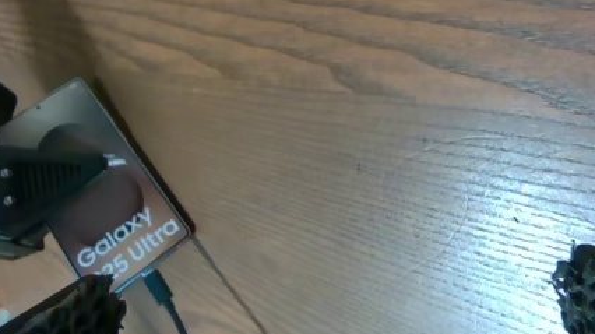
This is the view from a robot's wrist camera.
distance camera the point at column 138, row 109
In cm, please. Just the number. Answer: 33.1
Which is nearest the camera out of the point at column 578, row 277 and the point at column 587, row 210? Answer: point at column 578, row 277
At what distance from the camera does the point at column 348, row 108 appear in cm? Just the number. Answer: 20.8
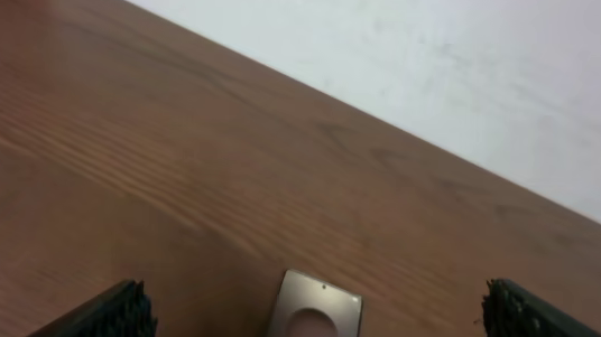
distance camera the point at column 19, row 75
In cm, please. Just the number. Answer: 39.7
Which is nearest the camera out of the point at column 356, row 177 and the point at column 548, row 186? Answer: point at column 356, row 177
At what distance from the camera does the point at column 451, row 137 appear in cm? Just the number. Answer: 59.0
